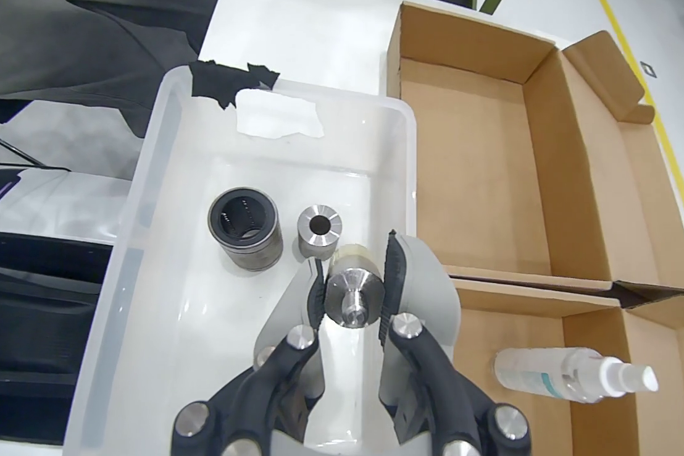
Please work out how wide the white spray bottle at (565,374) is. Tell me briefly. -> Just about 0.040m.
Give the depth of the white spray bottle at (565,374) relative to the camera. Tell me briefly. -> Estimated at 0.212m.
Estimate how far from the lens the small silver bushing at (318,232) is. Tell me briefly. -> Close to 0.267m.
